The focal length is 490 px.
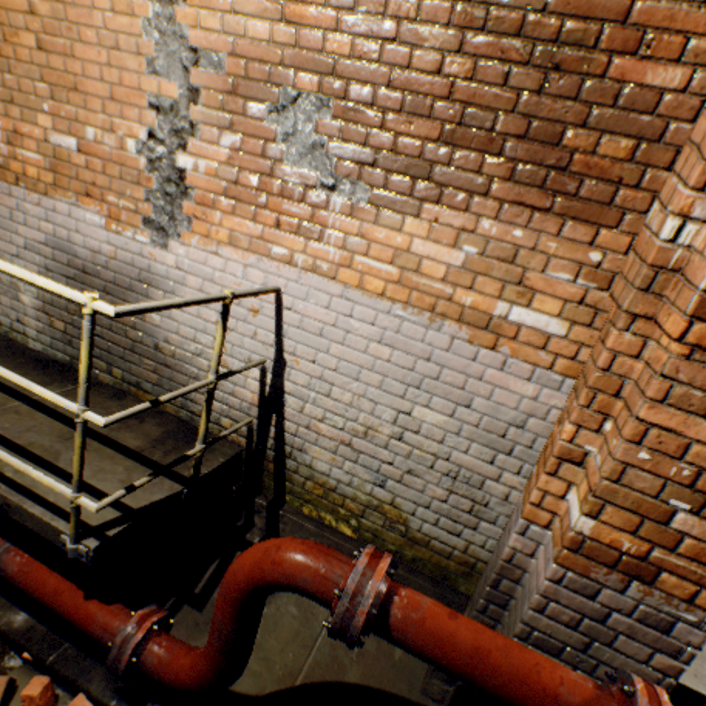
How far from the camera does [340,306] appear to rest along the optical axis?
3.09m

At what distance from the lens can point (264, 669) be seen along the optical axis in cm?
277

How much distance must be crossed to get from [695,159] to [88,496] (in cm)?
321

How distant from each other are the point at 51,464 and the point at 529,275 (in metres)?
2.90

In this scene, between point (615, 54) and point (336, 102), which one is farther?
point (336, 102)

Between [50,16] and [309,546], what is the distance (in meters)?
3.63

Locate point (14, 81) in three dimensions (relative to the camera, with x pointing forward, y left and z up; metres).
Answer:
(3.55, 2.40, 1.90)

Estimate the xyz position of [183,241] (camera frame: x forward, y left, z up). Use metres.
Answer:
(3.39, 1.17, 0.74)

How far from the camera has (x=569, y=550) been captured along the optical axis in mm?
2198

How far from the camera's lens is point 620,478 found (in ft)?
6.82

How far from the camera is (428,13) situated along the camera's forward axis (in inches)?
94.8

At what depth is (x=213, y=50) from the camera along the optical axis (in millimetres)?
2910

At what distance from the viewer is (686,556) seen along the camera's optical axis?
80.4 inches

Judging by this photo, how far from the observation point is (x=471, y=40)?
2.39 meters

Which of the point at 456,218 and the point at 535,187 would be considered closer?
the point at 535,187

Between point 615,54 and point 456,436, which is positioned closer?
point 615,54

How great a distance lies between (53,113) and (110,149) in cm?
54

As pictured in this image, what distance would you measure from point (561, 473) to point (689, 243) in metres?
1.12

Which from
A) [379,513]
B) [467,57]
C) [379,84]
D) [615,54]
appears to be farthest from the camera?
[379,513]

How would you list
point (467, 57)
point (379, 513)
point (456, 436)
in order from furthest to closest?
point (379, 513), point (456, 436), point (467, 57)

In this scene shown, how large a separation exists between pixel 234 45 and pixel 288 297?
139 cm

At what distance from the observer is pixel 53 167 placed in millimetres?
3640

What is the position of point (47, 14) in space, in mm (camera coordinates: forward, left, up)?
(3242, 1950, 2120)
